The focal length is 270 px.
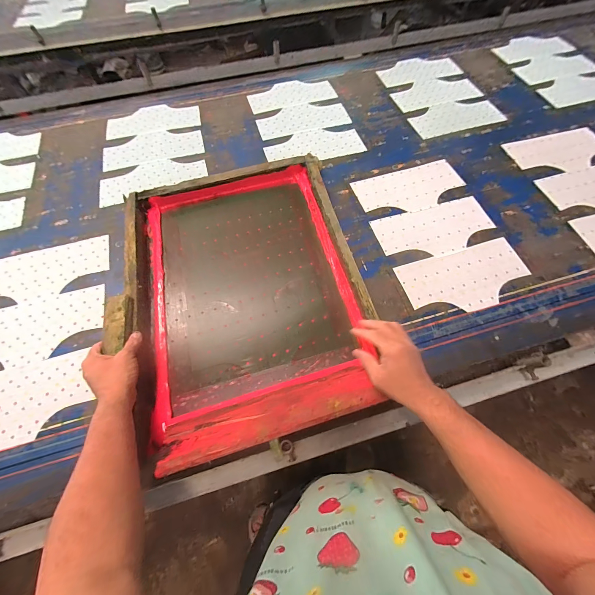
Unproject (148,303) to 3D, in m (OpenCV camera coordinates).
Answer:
(-0.343, 0.014, 0.627)

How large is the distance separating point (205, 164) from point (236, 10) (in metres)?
1.264

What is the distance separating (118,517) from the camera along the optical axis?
1.035 feet

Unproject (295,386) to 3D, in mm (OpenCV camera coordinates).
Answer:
(-4, 171, 524)

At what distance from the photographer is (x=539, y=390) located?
1.420 m

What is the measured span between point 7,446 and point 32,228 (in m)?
0.562

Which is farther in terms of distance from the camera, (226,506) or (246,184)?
(226,506)

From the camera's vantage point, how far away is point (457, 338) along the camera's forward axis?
1.944ft

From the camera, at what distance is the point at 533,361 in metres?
0.520

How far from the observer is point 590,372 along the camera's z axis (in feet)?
4.699

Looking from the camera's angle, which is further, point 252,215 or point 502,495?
point 252,215

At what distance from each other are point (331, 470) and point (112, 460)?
1.159 m

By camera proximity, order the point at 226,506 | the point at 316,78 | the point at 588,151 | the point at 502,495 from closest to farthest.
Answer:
the point at 502,495 → the point at 588,151 → the point at 316,78 → the point at 226,506

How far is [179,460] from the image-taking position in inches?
17.23

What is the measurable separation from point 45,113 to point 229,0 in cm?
117.3

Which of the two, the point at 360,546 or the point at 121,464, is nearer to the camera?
the point at 360,546

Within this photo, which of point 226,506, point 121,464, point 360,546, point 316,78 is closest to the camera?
point 360,546

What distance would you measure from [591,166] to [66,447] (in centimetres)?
151.4

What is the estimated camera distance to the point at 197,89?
1.059 metres

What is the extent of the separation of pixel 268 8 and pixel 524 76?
1260 mm

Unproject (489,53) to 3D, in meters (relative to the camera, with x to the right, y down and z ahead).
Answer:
(0.799, -1.015, 1.130)

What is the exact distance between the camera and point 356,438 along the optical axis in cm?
52.2

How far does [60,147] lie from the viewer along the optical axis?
0.896 metres
